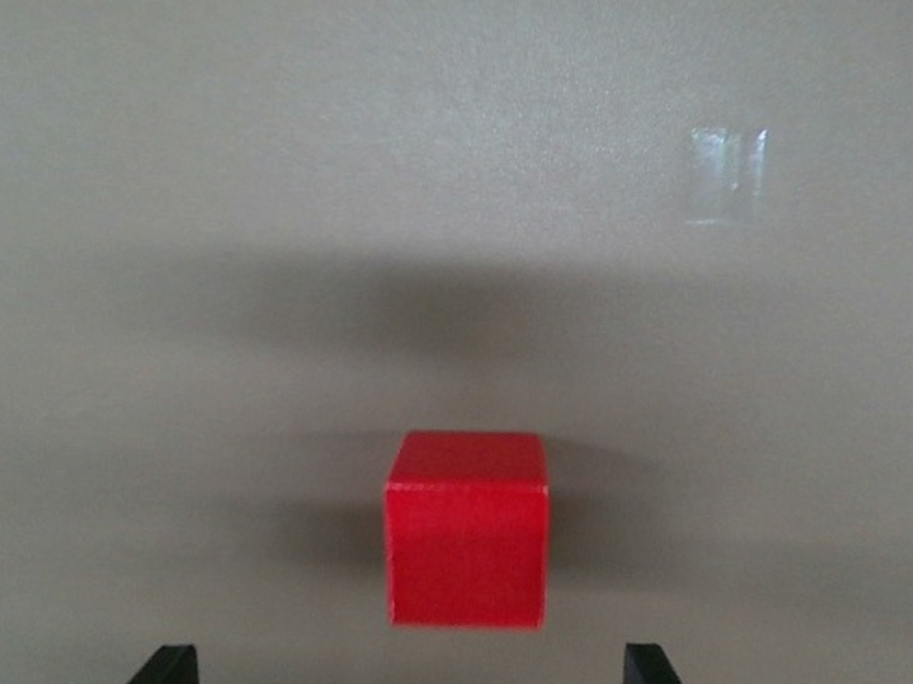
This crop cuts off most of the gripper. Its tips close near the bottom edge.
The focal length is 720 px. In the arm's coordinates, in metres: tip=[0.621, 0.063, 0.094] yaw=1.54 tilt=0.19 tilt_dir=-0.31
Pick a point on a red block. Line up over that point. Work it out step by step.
Red block: at (465, 493)
Where the gripper would land: (433, 542)
Offset right in the image ≈ 0.011 m
Offset up in the image ≈ 0.015 m
Image right, in the arm's axes = (cos(yaw), sin(yaw)) = (cos(1.54), sin(1.54)) = (0.031, 1.000)
Image up, in the arm's axes = (-sin(yaw), cos(yaw)) = (-1.000, 0.031)
Move = offset right × image right + offset up × image up = 0.011 × (0.031, 1.000) + 0.015 × (-1.000, 0.031) = (-0.015, 0.011) m
New position = tip + move = (0.621, 0.063) + (-0.015, 0.011) = (0.606, 0.074) m
Length of the move = √((-0.015)² + 0.011²) = 0.019 m
Lined up before the move (within 0.02 m)? 0.019 < 0.02, so yes
